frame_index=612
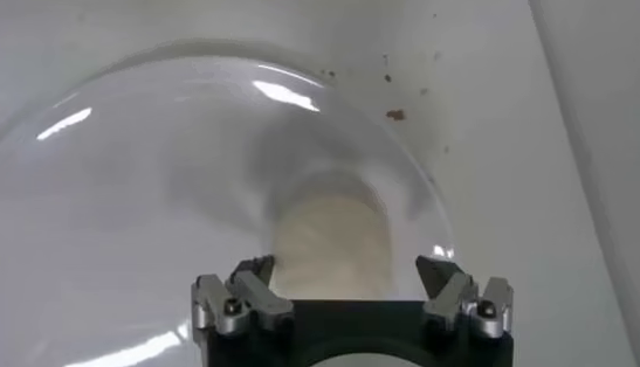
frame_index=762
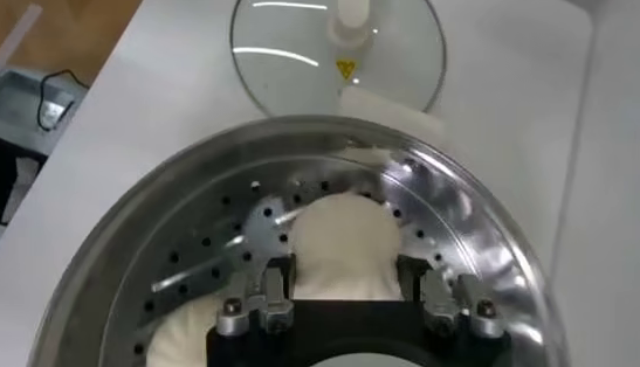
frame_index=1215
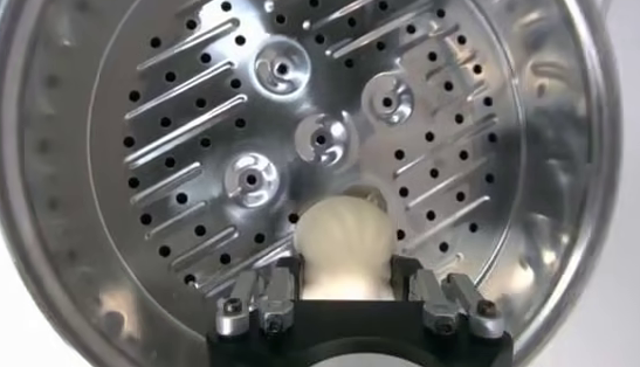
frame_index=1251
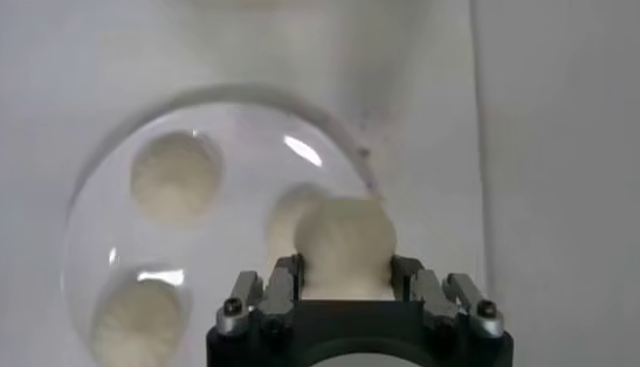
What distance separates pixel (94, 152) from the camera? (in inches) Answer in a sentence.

From where the picture was taken, pixel (94, 152) is about 16.2 in away.

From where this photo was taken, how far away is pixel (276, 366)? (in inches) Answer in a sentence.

The distance between the camera and pixel (276, 366) comes out to 5.4 in.

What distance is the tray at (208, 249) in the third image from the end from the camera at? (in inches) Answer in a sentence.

The distance between the camera and the tray at (208, 249) in the third image from the end comes out to 11.2 in.

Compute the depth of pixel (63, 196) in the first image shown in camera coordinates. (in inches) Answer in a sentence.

From where the picture was taken, pixel (63, 196) in the first image shown is about 9.3 in away.

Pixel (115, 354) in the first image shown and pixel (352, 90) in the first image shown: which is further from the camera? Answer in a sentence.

Given pixel (115, 354) in the first image shown and pixel (352, 90) in the first image shown, the farther one from the lens is pixel (352, 90) in the first image shown.

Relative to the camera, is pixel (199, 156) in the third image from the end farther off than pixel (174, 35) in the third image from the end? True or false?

False

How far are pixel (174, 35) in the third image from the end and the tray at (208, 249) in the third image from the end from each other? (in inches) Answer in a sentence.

The Euclidean distance from pixel (174, 35) in the third image from the end to the tray at (208, 249) in the third image from the end measures 12.4 in.

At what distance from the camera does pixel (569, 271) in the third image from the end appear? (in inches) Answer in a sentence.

From the lens, pixel (569, 271) in the third image from the end is about 18.1 in away.

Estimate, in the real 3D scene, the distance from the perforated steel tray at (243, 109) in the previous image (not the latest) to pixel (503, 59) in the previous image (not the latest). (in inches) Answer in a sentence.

The segment joining the perforated steel tray at (243, 109) in the previous image (not the latest) and pixel (503, 59) in the previous image (not the latest) has a length of 7.0 in.

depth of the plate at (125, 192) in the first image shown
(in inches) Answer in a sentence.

From the lens, the plate at (125, 192) in the first image shown is about 9.7 in away.

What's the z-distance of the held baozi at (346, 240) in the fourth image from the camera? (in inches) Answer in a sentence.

The held baozi at (346, 240) in the fourth image has a depth from the camera of 9.1 in.

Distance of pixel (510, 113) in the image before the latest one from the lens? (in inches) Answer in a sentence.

Looking through the camera, pixel (510, 113) in the image before the latest one is about 10.1 in away.

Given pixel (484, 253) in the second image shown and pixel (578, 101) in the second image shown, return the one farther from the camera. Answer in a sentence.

Between pixel (484, 253) in the second image shown and pixel (578, 101) in the second image shown, the greater distance from the camera belongs to pixel (578, 101) in the second image shown.

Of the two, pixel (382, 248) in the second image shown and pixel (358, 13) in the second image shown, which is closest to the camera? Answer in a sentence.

Comparing pixel (382, 248) in the second image shown with pixel (358, 13) in the second image shown, the nearer to the camera is pixel (382, 248) in the second image shown.

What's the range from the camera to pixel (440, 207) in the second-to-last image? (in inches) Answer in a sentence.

Pixel (440, 207) in the second-to-last image has a depth from the camera of 10.1 in.

